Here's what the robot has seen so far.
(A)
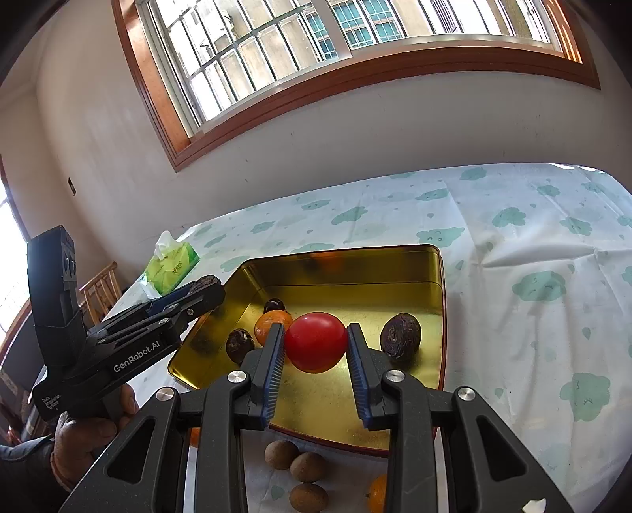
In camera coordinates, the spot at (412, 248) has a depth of 213 mm.
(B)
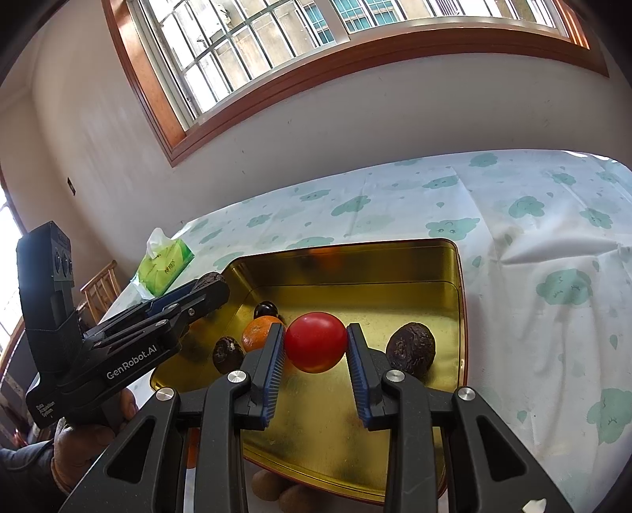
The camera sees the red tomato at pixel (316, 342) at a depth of 105 mm.
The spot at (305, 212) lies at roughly 427 mm from the camera.
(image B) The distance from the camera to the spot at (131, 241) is 1425 mm.
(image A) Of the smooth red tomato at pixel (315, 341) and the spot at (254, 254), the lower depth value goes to the smooth red tomato at pixel (315, 341).
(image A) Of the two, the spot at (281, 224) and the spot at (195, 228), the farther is the spot at (195, 228).
